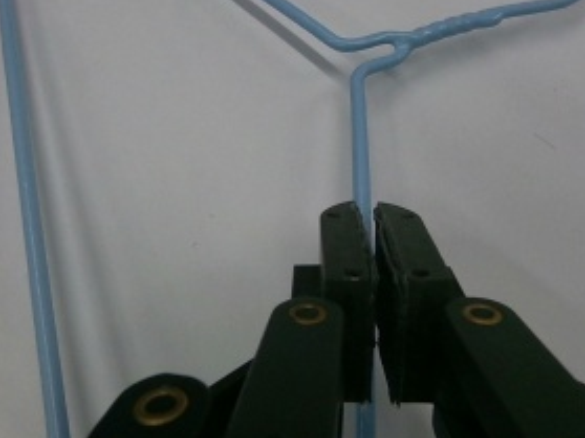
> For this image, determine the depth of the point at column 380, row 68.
144 millimeters, roughly.
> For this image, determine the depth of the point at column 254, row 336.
116 millimeters, roughly.
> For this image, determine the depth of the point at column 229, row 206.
131 millimeters, roughly.
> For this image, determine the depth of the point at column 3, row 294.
127 millimeters, roughly.
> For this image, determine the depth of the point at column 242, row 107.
144 millimeters, roughly.
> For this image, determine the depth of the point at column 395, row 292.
75 millimeters, roughly.
